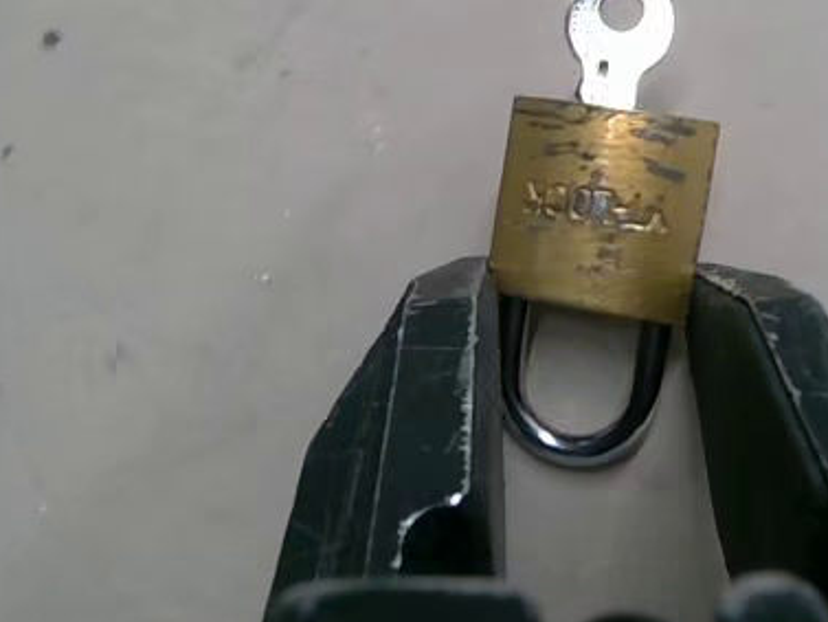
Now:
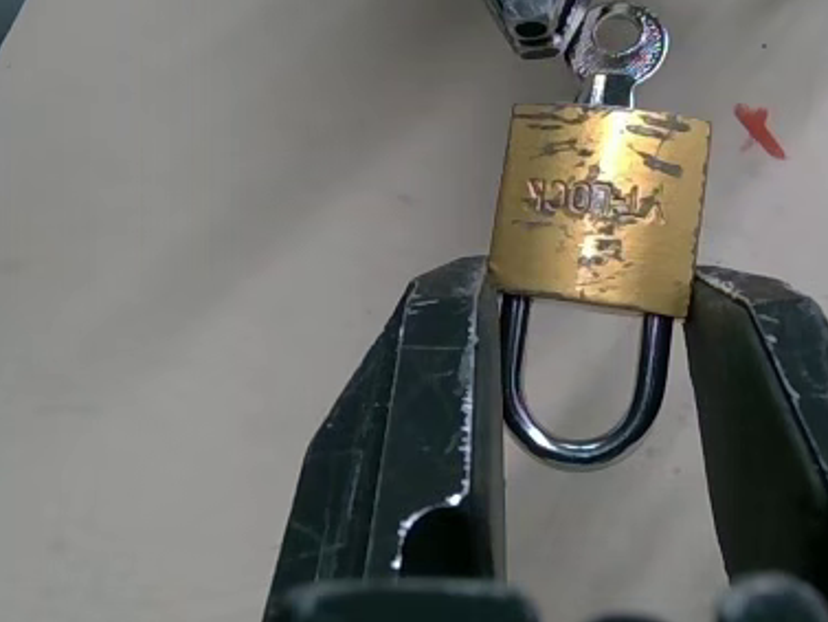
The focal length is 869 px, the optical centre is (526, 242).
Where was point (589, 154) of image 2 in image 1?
moved
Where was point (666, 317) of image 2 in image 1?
on the gripper
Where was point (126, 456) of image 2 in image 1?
out of view
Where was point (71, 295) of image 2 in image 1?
out of view
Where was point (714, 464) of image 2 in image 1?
on the gripper
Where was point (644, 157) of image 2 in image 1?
moved
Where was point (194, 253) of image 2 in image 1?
out of view
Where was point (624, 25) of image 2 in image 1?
moved
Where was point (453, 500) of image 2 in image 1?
on the gripper
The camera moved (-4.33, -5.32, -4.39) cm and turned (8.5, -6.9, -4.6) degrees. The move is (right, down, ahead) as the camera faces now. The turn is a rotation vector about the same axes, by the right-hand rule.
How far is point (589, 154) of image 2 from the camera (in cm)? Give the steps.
Same point in image 1: it moved, so can't triangulate
Depth by eye ≈ 10.5 cm
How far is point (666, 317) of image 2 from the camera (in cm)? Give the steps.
Same point in image 1: it moves with the camera, so can't triangulate
Depth by eye ≈ 10.4 cm
